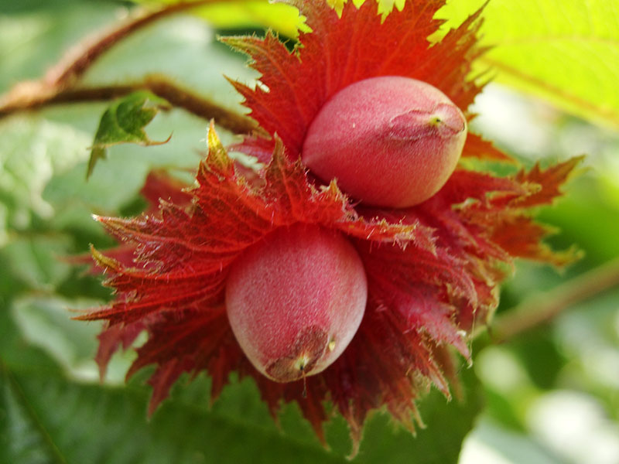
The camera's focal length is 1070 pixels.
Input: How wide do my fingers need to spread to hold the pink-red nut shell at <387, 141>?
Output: Somewhere near 0.018 metres.
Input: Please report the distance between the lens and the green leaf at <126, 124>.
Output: The green leaf at <126, 124> sits about 0.125 metres away.
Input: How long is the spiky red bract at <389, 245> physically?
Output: Approximately 0.052 metres.
